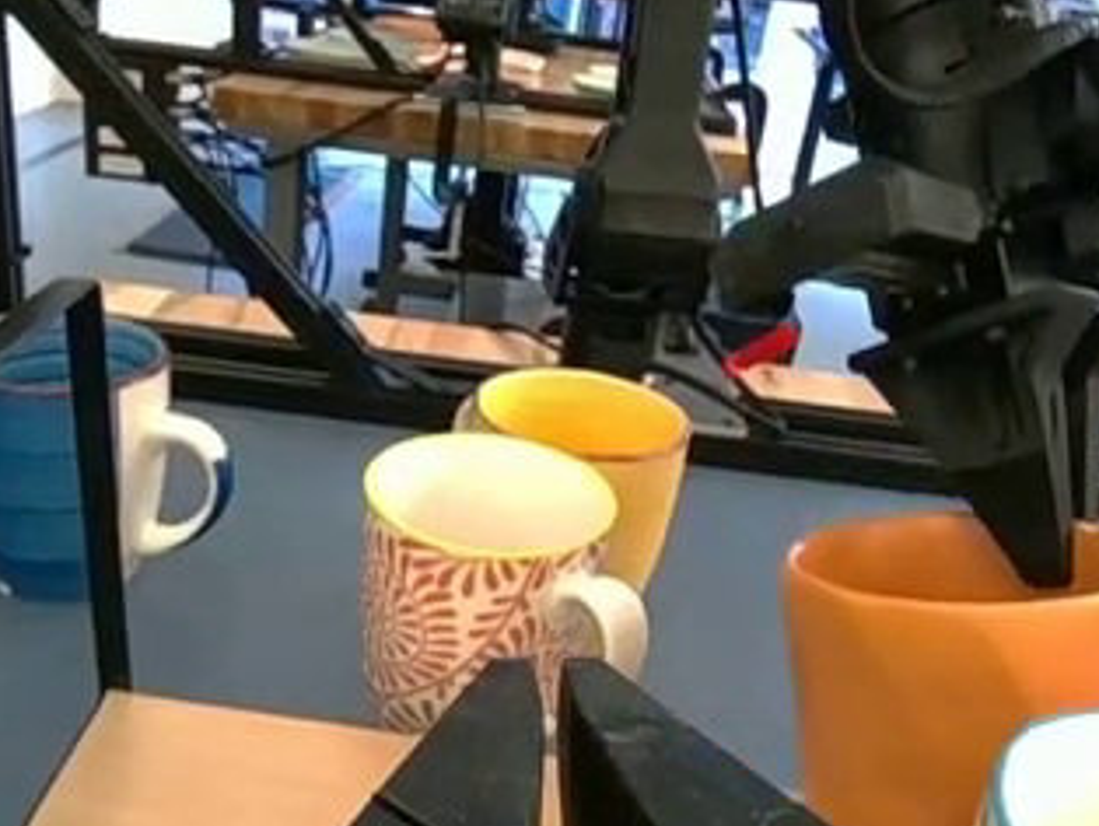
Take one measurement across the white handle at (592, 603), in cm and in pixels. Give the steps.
Actual size ≈ 3.3 cm
Opposite edges: (562, 577), (645, 648)
Size in pixels = √((645 - 562)² + (648 - 577)²) = 109 px
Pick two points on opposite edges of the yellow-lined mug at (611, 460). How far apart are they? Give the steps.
Actual size ≈ 8.6 cm
Opposite edges: (518, 371), (670, 516)
Size in pixels = √((670 - 518)² + (516 - 371)²) = 210 px
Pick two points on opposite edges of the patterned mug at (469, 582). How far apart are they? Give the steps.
Actual size ≈ 8.1 cm
Opposite edges: (365, 582), (621, 582)
Size in pixels = 621 - 365 = 256 px
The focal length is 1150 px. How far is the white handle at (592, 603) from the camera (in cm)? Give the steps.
Depth = focal length × actual size / size in pixels = 1150 × 3.3 / 109 = 34.8 cm
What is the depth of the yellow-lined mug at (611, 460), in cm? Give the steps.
Depth = focal length × actual size / size in pixels = 1150 × 8.6 / 210 = 47.1 cm
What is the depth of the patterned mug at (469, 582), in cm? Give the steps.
Depth = focal length × actual size / size in pixels = 1150 × 8.1 / 256 = 36.4 cm
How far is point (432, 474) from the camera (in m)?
0.39
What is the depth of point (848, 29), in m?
0.32
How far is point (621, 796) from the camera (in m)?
0.08
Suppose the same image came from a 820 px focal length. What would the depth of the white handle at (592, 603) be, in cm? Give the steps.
Depth = focal length × actual size / size in pixels = 820 × 3.3 / 109 = 24.8 cm
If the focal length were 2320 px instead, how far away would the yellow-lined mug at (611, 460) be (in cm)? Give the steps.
Depth = focal length × actual size / size in pixels = 2320 × 8.6 / 210 = 95.0 cm
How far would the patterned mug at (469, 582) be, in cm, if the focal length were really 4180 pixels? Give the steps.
Depth = focal length × actual size / size in pixels = 4180 × 8.1 / 256 = 132.3 cm
